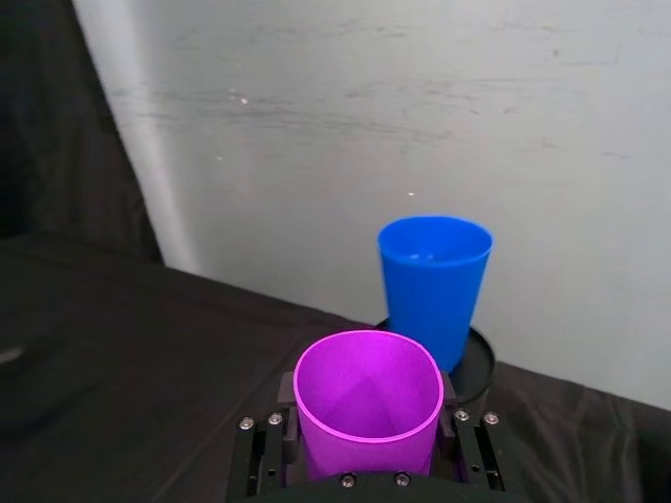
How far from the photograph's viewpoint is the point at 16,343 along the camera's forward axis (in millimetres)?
448

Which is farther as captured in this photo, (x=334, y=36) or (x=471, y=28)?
(x=334, y=36)

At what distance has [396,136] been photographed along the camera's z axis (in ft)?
2.108

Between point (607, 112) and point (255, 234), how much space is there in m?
0.649

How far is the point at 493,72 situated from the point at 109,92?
2.500 ft

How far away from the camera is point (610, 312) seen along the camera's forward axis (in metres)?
0.610

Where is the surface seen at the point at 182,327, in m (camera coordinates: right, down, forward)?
(-0.167, 0.083, 0.455)

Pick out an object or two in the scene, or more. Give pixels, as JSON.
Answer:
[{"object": "purple cup", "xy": [367, 402]}]

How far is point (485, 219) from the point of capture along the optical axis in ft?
2.085

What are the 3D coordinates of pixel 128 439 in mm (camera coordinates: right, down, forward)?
(-167, 152, 331)

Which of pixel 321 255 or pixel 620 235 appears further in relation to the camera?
pixel 321 255

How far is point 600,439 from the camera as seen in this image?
30.9 centimetres

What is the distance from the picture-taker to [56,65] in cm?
71.0

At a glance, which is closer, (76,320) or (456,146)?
(76,320)

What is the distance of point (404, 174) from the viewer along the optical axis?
665 millimetres

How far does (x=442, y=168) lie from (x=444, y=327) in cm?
45.2

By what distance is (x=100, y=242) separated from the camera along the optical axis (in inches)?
32.79

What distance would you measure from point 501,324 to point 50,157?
858mm
